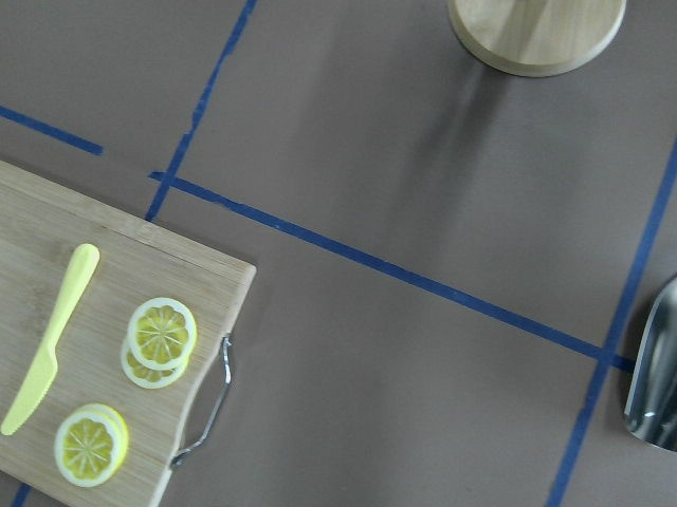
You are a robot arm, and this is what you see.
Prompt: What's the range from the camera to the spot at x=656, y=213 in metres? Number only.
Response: 0.398

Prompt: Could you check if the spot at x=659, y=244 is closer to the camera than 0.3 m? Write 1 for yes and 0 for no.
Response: 0

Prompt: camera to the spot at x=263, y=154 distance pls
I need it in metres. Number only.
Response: 0.441

